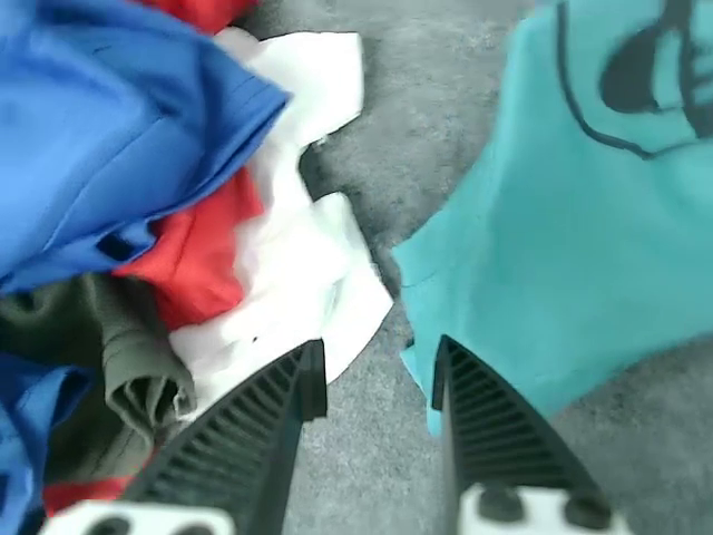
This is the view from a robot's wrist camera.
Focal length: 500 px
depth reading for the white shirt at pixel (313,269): 19.6 centimetres.
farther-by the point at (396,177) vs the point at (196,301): 4.9 centimetres.
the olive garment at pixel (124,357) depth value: 17.0 centimetres.
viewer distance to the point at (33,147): 15.7 centimetres.
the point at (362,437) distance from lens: 24.1 centimetres.
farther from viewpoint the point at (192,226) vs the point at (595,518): The point at (192,226).
